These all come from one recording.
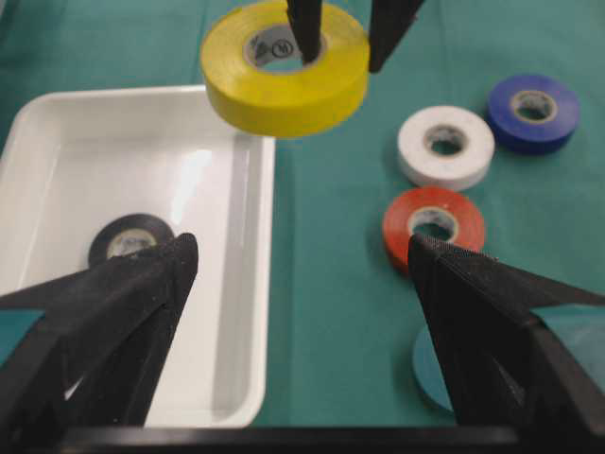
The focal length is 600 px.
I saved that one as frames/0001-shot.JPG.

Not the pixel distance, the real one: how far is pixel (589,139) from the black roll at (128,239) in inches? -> It comes to 15.2 inches.
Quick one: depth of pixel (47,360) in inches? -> Maybe 3.5 inches.
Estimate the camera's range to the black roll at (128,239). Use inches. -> Its depth is about 18.3 inches.
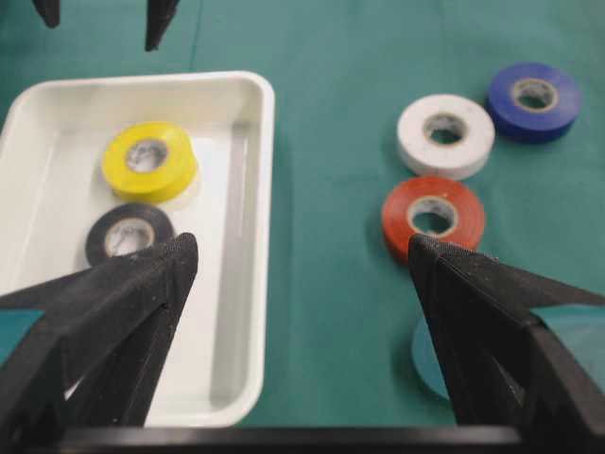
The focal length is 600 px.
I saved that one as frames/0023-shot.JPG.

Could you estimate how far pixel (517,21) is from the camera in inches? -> Roughly 22.3 inches.
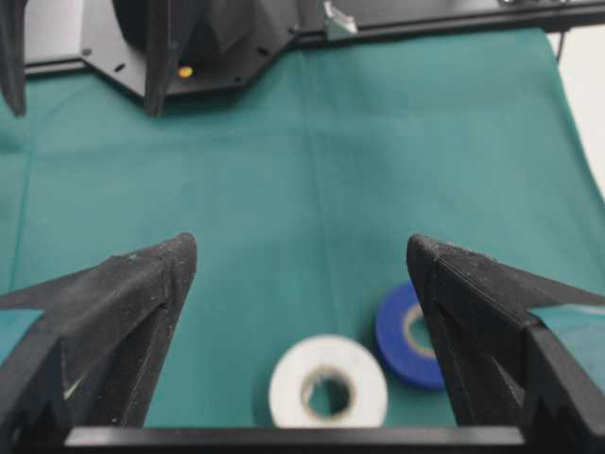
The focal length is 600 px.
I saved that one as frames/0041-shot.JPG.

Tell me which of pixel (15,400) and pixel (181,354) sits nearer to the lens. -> It looks like pixel (15,400) is nearer.
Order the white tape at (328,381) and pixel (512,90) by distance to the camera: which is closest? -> The white tape at (328,381) is closest.
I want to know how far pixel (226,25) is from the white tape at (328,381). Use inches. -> Approximately 12.6 inches.
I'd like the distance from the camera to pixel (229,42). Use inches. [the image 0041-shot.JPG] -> 21.5 inches.
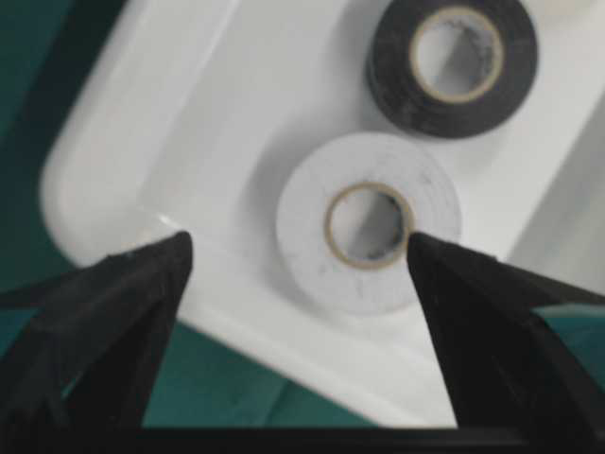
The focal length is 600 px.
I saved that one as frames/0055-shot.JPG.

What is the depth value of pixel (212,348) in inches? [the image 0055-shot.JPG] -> The depth is 10.6 inches.
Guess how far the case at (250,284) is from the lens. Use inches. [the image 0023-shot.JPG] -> Maybe 16.3 inches.
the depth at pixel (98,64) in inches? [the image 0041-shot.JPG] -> It's about 21.7 inches away.
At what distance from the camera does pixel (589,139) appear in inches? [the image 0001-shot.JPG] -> About 19.6 inches.
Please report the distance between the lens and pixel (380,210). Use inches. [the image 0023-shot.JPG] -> Depth: 18.5 inches.
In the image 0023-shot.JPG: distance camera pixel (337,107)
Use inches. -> Pixel (337,107) sits about 20.7 inches away.
